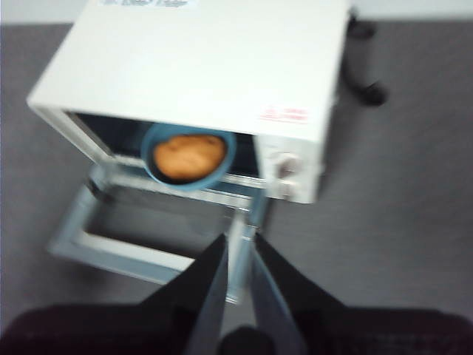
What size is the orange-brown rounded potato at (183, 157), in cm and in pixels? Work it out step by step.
Actual size: about 8.9 cm
Edges: (154, 159), (224, 156)
Size in the image = sqrt((224 - 154)^2 + (159 - 156)^2) = 70 px
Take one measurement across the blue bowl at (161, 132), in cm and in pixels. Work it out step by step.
Actual size: about 11.7 cm
Edges: (140, 152), (231, 164)
Size in the image = sqrt((231 - 140)^2 + (164 - 152)^2) = 92 px
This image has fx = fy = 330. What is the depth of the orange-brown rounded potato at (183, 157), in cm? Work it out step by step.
Distance = focal length * actual size / size in the image = 330 * 8.9 / 70 = 42.0 cm
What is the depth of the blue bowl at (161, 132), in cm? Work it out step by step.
Distance = focal length * actual size / size in the image = 330 * 11.7 / 92 = 42.0 cm
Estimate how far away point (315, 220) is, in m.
0.501
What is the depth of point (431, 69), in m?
0.594
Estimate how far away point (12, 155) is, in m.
0.635
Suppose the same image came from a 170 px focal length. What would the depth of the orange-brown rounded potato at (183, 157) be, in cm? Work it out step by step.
Distance = focal length * actual size / size in the image = 170 * 8.9 / 70 = 21.6 cm
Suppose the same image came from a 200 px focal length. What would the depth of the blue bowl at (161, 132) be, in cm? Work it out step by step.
Distance = focal length * actual size / size in the image = 200 * 11.7 / 92 = 25.4 cm
